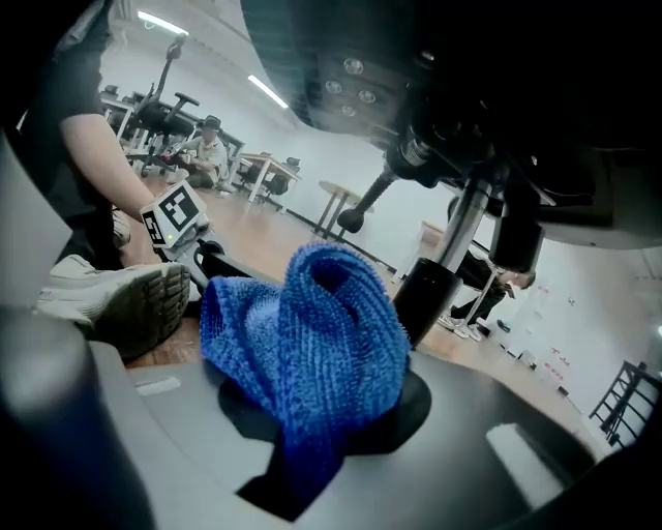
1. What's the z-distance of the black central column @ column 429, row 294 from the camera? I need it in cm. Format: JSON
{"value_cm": 12.2}
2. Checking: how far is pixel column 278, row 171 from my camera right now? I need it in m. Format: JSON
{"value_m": 2.710}
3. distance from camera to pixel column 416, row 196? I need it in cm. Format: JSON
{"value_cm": 239.5}
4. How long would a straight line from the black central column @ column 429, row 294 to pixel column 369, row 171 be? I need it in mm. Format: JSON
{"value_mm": 3151}
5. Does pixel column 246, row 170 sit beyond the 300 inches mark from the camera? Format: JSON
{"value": false}
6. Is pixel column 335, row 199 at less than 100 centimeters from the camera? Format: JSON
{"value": false}
